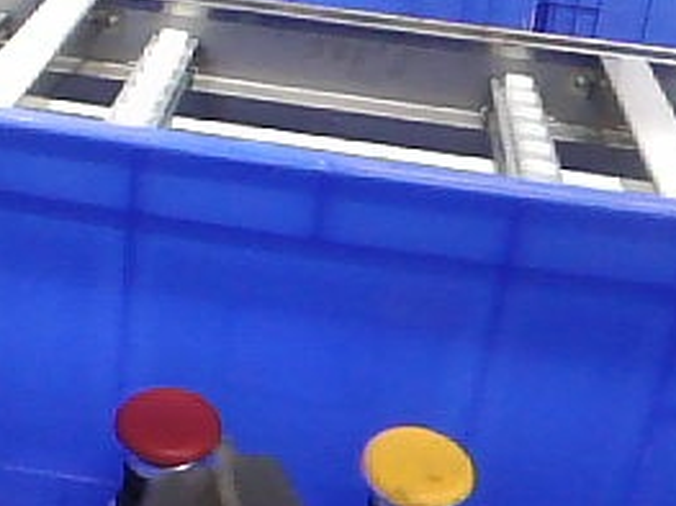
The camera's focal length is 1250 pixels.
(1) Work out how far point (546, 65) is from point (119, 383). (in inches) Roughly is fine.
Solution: 23
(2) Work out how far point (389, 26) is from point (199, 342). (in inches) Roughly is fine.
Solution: 22
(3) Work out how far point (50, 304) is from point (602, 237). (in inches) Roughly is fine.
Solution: 8
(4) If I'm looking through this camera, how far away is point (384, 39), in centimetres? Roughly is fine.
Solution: 98
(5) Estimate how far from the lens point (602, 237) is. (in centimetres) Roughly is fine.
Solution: 44
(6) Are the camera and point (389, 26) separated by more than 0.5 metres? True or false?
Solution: true
